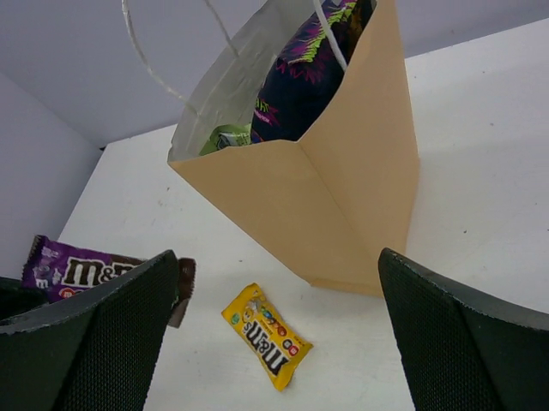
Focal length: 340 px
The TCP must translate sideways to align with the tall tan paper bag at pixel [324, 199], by 3.2 cm to the right.
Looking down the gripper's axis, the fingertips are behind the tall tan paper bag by 7.9 cm.
